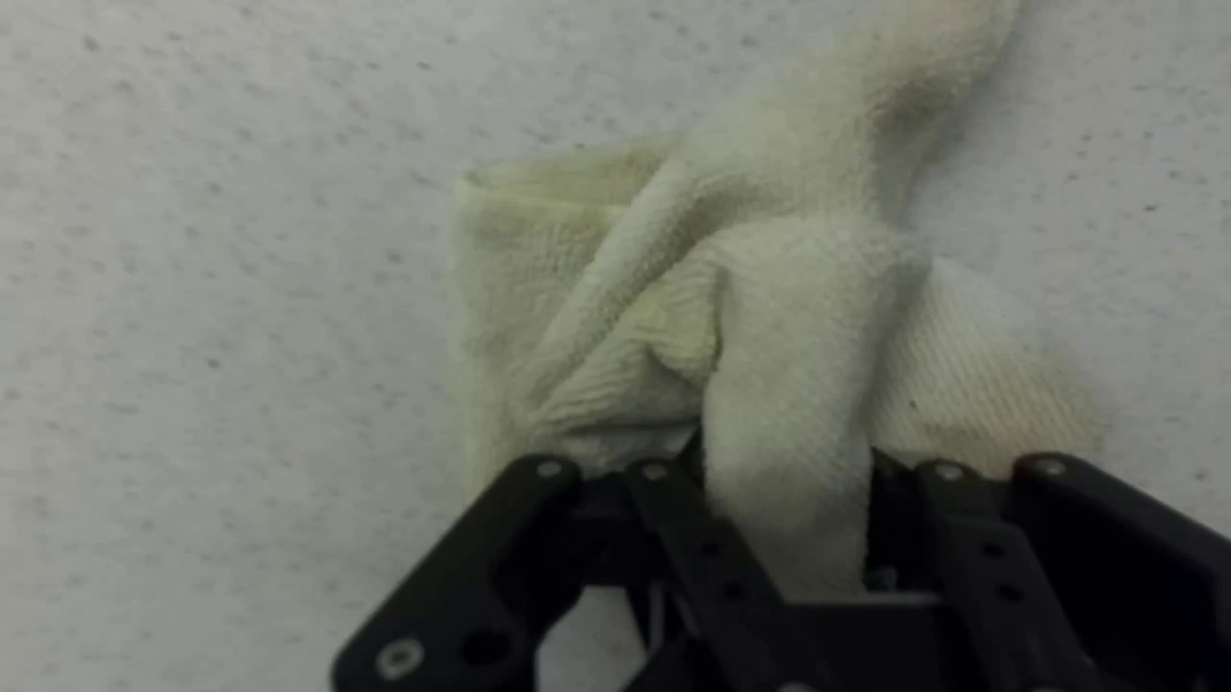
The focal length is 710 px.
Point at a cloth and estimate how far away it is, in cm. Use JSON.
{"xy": [707, 286], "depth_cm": 13.3}
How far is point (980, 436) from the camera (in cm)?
14.2
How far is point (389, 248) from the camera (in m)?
0.15
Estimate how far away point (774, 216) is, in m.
0.14
